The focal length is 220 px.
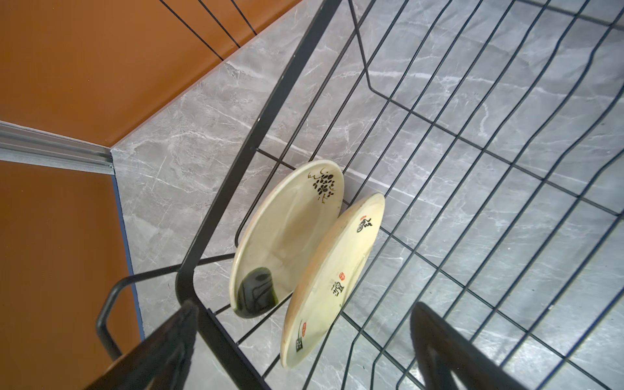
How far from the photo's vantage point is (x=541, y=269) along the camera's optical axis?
0.682 feet

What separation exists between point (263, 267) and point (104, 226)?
452 mm

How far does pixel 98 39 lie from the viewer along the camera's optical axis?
29.3 cm

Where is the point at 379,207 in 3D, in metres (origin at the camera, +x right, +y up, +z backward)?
(0.073, -0.014, -0.212)

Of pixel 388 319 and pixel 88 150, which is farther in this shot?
pixel 88 150

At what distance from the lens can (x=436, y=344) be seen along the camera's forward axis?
7.9 cm

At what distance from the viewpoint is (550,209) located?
209mm

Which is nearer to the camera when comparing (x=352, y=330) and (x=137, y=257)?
(x=352, y=330)

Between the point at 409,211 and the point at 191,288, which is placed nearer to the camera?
the point at 191,288

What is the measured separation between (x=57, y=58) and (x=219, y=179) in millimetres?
255

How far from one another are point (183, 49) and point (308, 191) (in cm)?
32.2

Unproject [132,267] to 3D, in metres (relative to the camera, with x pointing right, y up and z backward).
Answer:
(-0.310, -0.129, -0.396)

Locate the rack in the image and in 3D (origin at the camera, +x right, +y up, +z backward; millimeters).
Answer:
(269,111), at (-24, 51, -148)

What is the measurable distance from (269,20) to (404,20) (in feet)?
0.69

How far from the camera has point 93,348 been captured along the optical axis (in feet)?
1.19

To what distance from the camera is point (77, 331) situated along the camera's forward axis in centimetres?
35.3

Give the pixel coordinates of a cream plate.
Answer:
[287,229]

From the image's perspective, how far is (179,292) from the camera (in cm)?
15.6

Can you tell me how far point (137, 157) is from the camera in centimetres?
41.5
